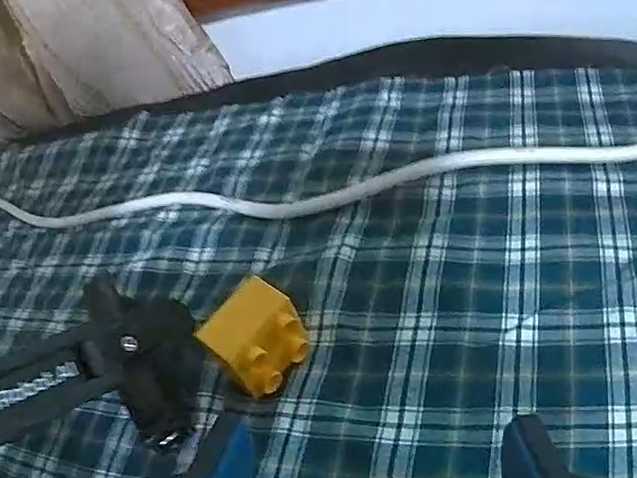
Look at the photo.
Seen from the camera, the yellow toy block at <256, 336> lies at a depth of 18.6 cm.
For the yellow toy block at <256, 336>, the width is 3.5 cm.
